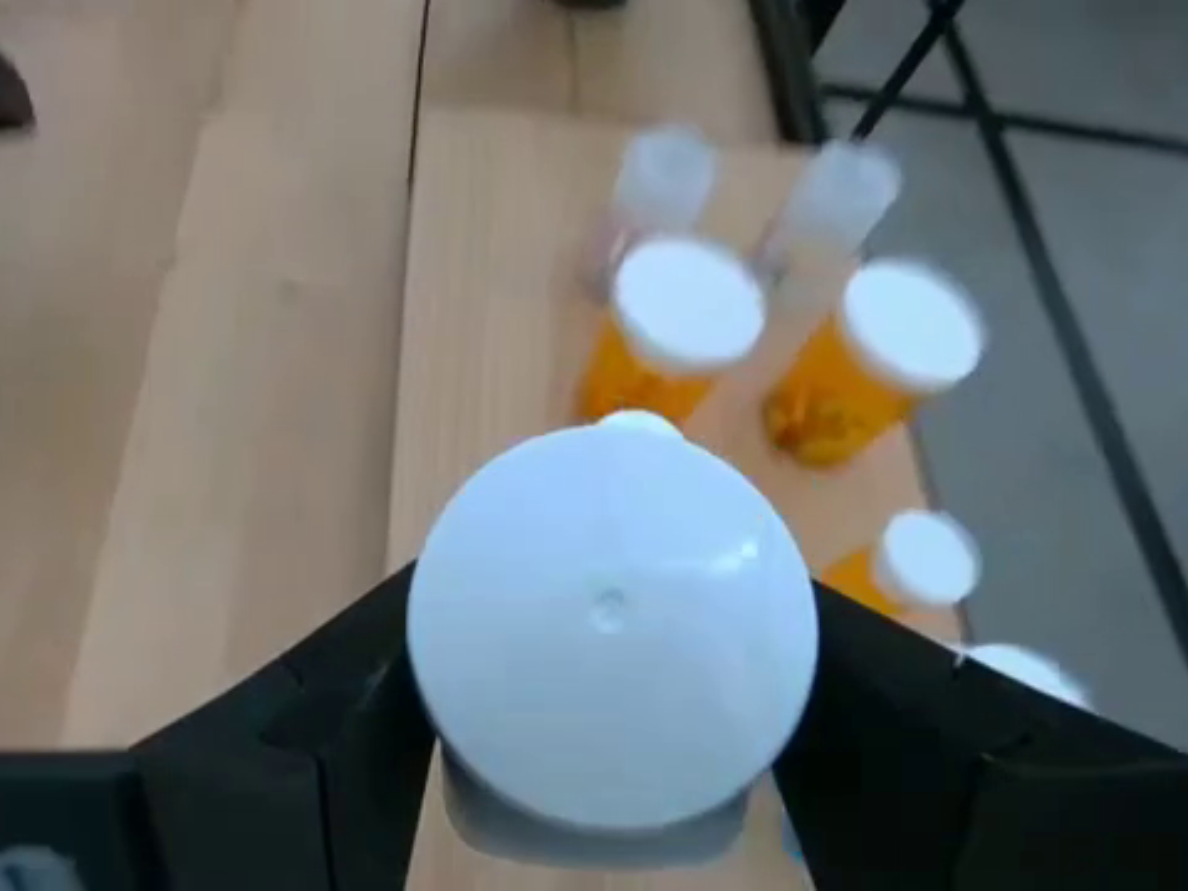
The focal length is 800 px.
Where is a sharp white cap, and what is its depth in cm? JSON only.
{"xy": [615, 657], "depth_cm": 7.3}
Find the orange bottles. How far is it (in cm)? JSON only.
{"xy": [800, 360], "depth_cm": 27.5}
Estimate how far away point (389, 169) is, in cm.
38.7
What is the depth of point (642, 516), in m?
0.08
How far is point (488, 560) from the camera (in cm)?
7.7
